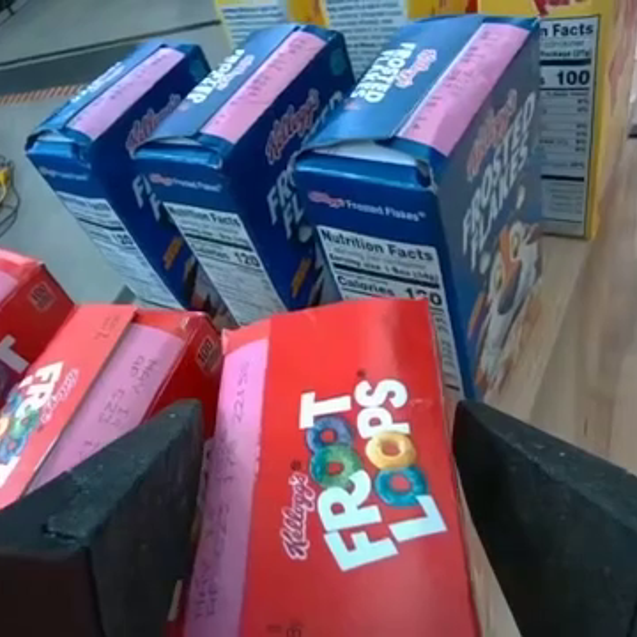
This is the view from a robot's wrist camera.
[request] fingertips to the blue cereal box at (420, 161) under 95 mm?
[reply] yes
[request] I'm trying to aim at the red box at (128, 360) — tell me the sideways and up/down shift.
[reply] 41 mm to the left and 8 mm up
